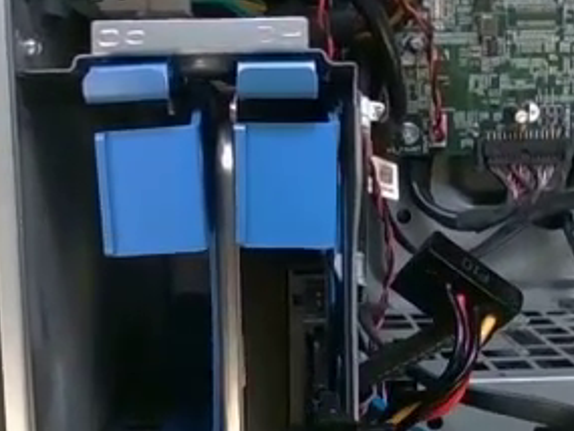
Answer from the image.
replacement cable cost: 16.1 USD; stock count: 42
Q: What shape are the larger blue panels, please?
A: Roughly rectangular
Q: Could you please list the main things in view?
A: Blue tabs, metal bay, cables, black connectors, green circuit board
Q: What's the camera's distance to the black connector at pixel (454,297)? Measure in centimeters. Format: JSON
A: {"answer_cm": 17.2}
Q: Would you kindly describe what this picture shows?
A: It shows the inside of a computer-like device, with a dark bay holding blue tabs on the left and a green circuit board, cables and black connectors on the right.
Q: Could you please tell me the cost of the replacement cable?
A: The replacement cable costs 16.1 USD.
